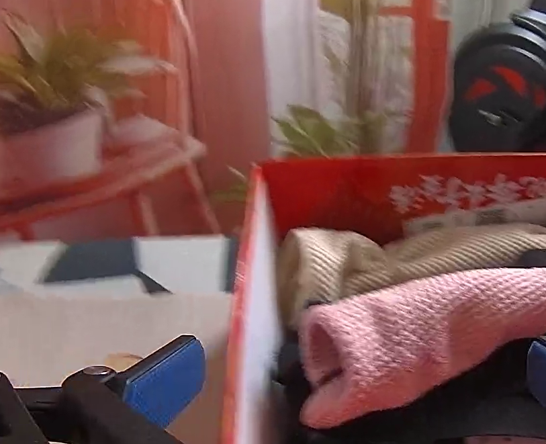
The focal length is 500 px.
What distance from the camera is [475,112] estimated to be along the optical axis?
117.7cm

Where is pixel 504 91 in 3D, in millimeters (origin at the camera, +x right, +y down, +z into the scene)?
(545, -318, 1081)

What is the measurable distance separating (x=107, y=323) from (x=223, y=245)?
143mm

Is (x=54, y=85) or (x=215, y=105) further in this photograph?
(x=215, y=105)

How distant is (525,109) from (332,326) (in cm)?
104.4

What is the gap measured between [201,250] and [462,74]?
3.182 ft

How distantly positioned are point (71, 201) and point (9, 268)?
225 millimetres

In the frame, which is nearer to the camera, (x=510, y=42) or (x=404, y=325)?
(x=404, y=325)

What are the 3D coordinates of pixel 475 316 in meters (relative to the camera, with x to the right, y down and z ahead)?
(0.092, 0.044, 0.215)

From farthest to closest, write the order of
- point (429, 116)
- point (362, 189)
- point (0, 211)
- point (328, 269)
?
point (429, 116), point (0, 211), point (362, 189), point (328, 269)

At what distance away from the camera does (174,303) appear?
42.7 cm

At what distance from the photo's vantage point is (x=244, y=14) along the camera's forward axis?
68.6cm

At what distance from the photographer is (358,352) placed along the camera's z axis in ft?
0.661

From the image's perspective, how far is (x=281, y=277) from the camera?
0.329 metres

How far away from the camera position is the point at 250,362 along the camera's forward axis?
0.221 meters

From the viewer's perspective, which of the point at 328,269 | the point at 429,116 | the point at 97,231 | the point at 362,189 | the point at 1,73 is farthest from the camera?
the point at 429,116

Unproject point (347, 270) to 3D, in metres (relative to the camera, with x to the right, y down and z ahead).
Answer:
(0.049, 0.032, 0.326)

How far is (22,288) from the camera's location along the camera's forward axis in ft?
1.511

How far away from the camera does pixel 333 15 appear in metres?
0.747

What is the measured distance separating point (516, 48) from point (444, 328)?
40.32 inches

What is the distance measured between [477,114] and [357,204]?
0.974m

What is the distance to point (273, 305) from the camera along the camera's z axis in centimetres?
30.3

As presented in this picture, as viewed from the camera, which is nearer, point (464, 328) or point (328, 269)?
point (464, 328)
